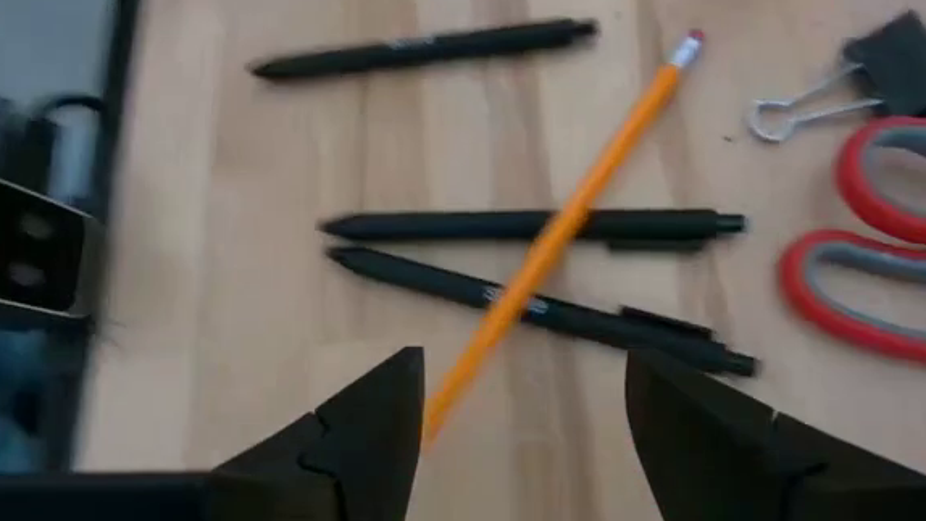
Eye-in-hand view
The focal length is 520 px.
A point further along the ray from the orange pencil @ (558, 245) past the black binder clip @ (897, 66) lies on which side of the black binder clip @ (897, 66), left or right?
right
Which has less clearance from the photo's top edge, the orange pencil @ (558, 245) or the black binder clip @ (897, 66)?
the black binder clip
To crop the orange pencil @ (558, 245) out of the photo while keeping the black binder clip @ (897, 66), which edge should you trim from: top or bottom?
bottom
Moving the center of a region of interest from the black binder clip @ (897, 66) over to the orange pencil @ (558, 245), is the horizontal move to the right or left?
left
